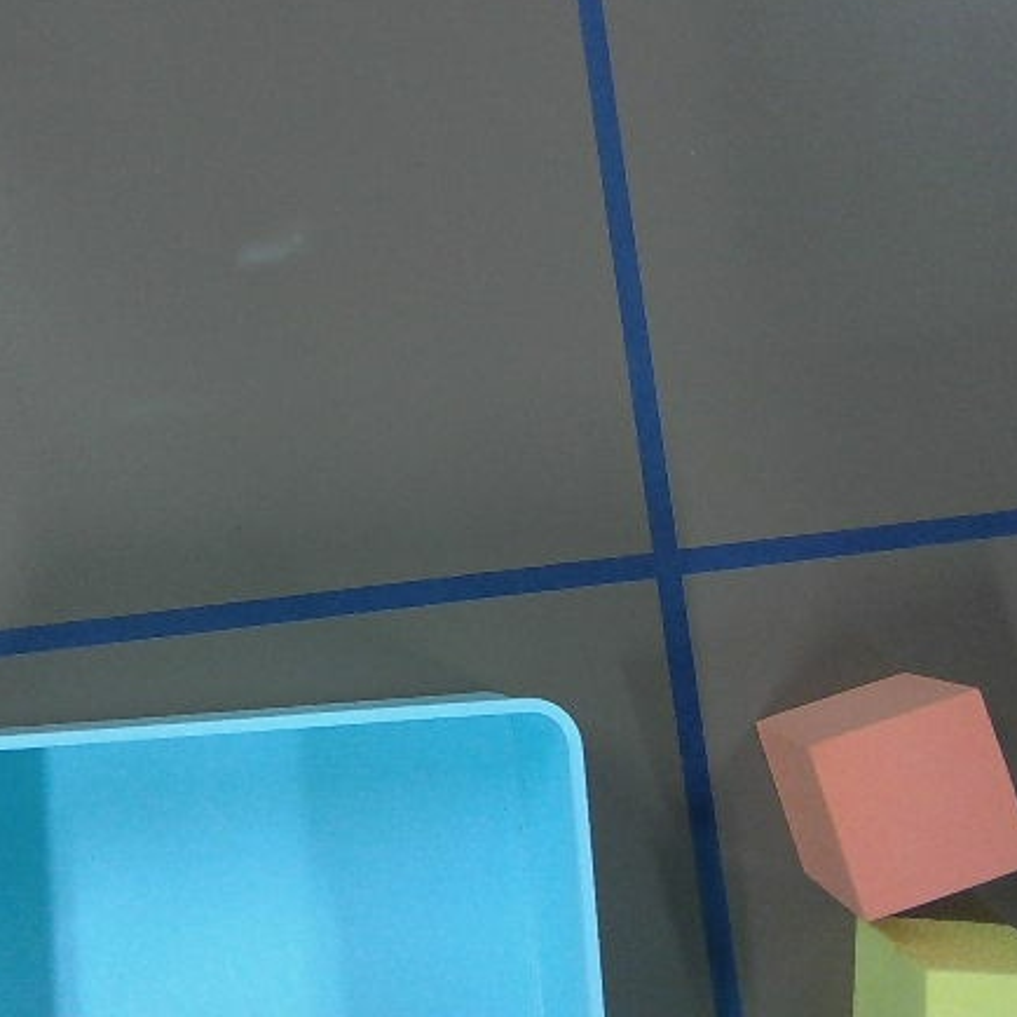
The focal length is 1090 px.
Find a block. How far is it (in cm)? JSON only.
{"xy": [889, 769], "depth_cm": 36.4}
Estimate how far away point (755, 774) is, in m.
0.420
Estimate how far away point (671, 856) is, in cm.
41.6
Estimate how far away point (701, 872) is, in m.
0.416
